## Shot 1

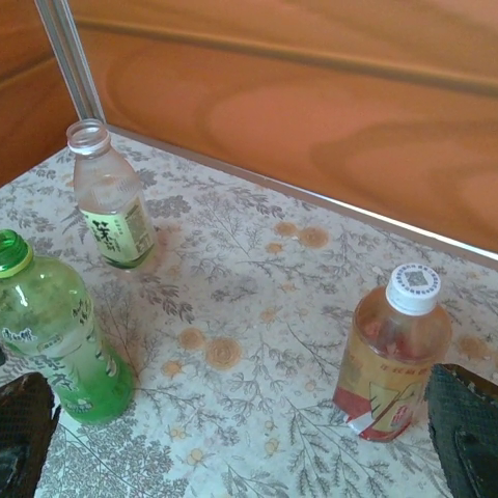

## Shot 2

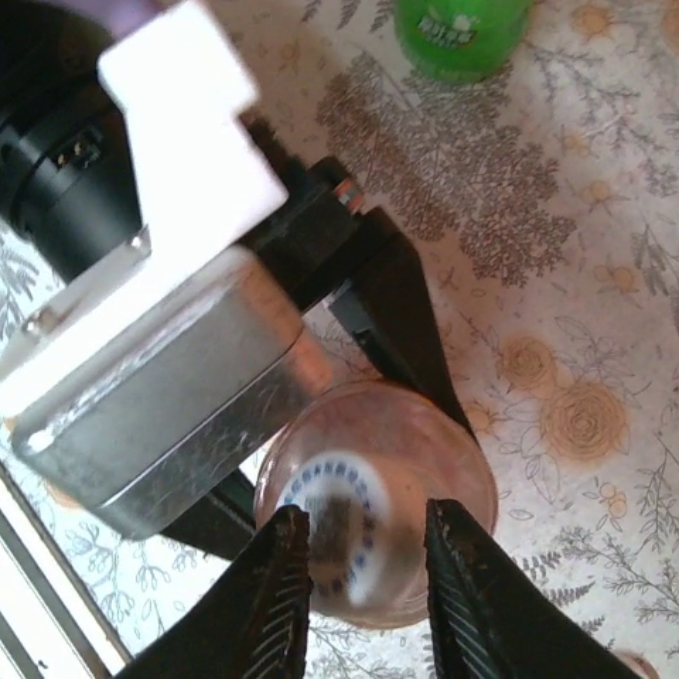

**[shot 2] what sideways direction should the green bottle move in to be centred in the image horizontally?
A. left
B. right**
A

